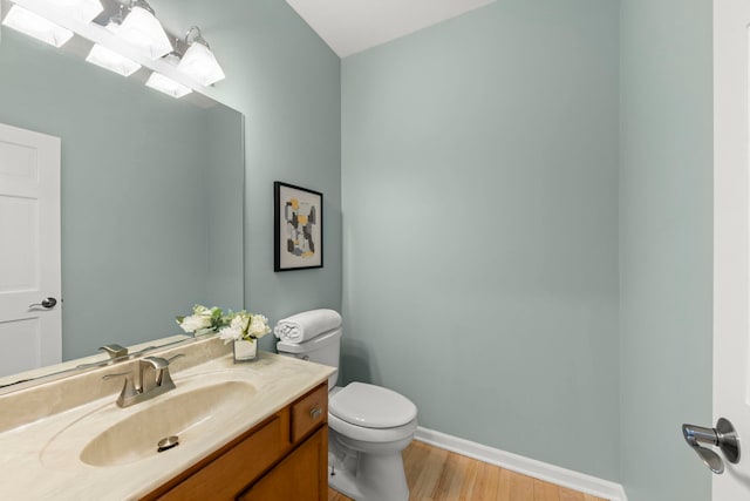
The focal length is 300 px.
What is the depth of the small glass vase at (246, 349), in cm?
123.0
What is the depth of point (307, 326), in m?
1.573
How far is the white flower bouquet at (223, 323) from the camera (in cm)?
122.2
